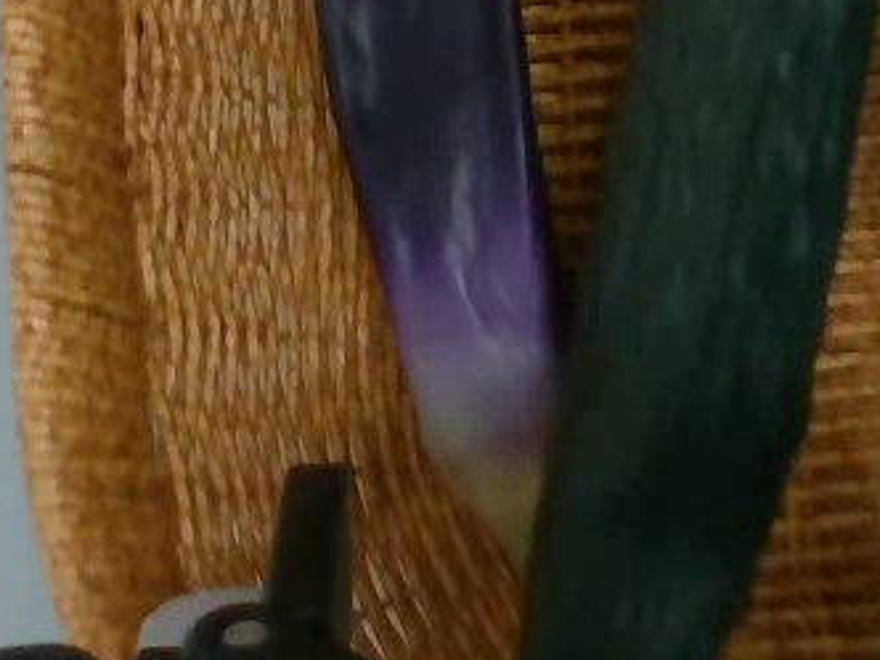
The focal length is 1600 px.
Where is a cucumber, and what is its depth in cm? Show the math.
Location: (685, 406)
Opposite edges: (605, 192), (839, 237)
Size in the image = √((839 - 605)² + (237 - 192)²) = 238 px
Actual size ≈ 3.3 cm
Distance = focal length × actual size / size in the image = 1600 × 3.3 / 238 = 22.2 cm
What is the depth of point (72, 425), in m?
0.240
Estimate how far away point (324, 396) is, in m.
0.271
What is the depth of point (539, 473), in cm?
25.2
